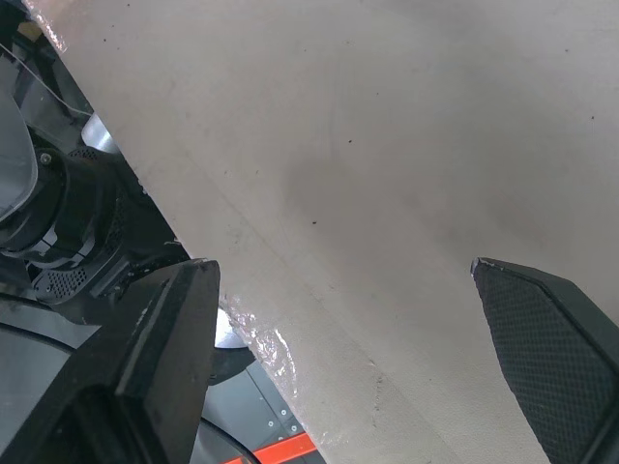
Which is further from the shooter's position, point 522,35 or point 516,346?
point 522,35

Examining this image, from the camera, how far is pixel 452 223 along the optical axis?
0.412 feet

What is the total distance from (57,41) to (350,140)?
0.237 meters

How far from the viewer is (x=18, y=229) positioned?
8.13 inches

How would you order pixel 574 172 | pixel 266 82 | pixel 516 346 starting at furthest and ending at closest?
pixel 266 82 → pixel 574 172 → pixel 516 346

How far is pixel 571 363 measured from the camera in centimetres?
6.6

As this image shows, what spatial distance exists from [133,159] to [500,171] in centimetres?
17.8

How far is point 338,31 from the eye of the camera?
0.166 m

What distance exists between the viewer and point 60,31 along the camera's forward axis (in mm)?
259

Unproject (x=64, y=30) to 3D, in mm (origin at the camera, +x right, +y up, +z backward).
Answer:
(-167, 137, -256)

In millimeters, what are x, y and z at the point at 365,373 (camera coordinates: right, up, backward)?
(17, -46, -124)

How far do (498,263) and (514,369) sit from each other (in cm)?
2.4

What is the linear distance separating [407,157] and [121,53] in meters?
0.189

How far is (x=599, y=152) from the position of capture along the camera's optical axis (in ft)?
0.389

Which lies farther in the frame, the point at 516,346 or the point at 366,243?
the point at 366,243

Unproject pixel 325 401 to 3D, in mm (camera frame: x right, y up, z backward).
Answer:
(5, -56, -127)

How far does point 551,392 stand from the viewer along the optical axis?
72 millimetres

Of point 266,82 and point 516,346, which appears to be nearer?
point 516,346

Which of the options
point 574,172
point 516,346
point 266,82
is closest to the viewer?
point 516,346

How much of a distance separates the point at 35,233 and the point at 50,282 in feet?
0.155

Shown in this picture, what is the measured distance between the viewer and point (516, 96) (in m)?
0.132

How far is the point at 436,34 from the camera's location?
0.147m

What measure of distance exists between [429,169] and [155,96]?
15.3cm
